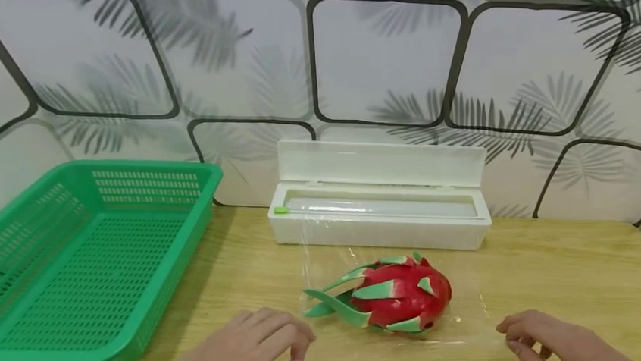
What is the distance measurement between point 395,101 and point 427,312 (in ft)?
1.047

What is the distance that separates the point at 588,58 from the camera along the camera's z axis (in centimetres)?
42.7

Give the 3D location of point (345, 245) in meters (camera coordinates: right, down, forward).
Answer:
(0.038, 0.108, 0.544)

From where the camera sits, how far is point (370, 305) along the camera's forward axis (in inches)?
17.26

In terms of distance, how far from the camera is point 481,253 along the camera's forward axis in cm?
55.7

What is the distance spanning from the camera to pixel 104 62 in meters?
0.518

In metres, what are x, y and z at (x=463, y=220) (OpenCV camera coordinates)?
(0.218, 0.067, 0.533)

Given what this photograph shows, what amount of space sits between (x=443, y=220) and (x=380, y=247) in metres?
0.106

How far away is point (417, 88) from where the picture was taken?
0.501 meters

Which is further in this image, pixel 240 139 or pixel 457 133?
pixel 240 139

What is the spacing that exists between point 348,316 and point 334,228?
0.469ft

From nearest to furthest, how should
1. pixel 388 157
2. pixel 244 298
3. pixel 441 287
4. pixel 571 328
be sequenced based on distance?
pixel 571 328 → pixel 441 287 → pixel 244 298 → pixel 388 157

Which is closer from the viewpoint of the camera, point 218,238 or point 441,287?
point 441,287

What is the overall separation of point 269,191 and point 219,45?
0.277 meters

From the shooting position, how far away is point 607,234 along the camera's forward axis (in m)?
0.578

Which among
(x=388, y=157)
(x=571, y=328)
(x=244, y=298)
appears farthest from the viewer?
(x=388, y=157)

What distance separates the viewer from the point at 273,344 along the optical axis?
0.318m

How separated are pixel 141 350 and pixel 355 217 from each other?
1.047 ft

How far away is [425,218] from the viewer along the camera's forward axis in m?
0.536

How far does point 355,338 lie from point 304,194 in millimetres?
247

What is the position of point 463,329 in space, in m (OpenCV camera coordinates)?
(0.189, 0.219, 0.460)

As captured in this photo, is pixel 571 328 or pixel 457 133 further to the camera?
pixel 457 133

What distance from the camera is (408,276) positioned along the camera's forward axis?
1.417 ft
